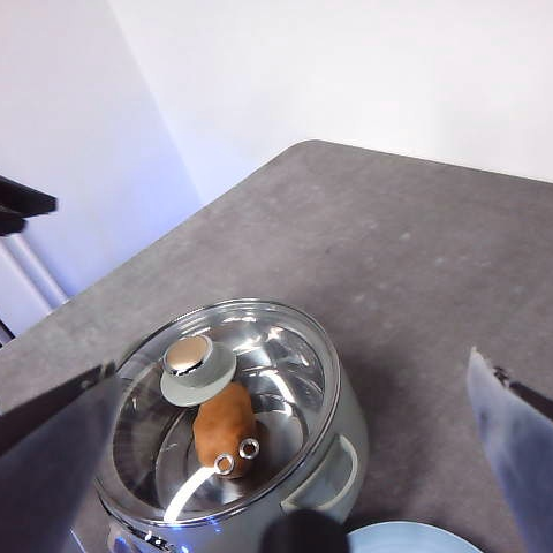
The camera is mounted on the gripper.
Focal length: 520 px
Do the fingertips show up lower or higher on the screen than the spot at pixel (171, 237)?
lower
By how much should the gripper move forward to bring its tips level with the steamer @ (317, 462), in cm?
around 21.5 cm
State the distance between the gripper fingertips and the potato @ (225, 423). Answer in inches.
around 14.8 in
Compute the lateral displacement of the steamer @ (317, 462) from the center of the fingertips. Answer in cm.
right: 1.7 cm
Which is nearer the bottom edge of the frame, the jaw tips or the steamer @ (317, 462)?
the steamer @ (317, 462)
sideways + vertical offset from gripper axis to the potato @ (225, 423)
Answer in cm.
left: 6.6 cm, then down: 23.2 cm
